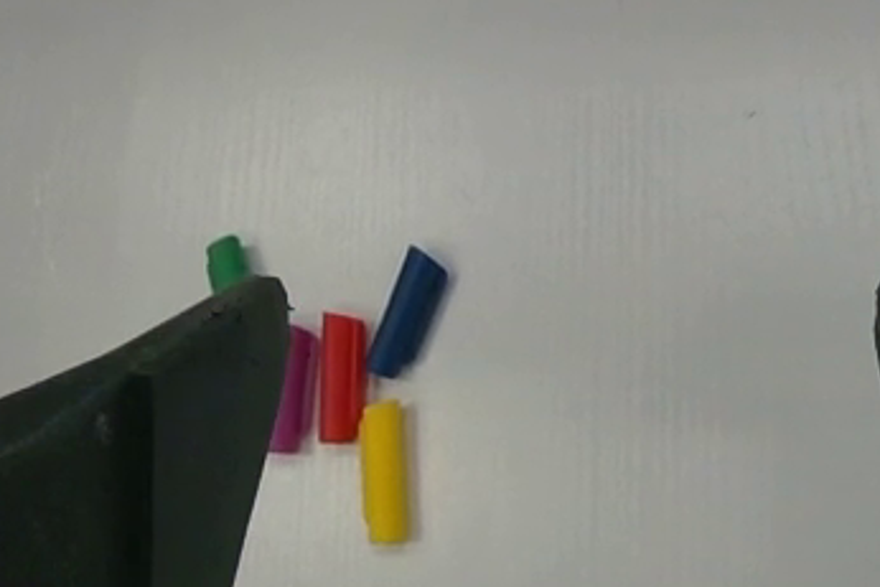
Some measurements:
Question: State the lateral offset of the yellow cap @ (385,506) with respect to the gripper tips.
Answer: Estimate: 2.3 inches left.

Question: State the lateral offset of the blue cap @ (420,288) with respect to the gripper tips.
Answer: Estimate: 2.0 inches left.

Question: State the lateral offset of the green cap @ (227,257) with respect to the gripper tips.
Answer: Estimate: 4.7 inches left.

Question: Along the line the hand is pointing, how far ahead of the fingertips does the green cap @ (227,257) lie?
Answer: Roughly 4.3 inches.

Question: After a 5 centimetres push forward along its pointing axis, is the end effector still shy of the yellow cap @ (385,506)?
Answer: no

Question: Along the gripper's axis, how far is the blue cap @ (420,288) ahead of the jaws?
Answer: Around 3.6 inches forward.

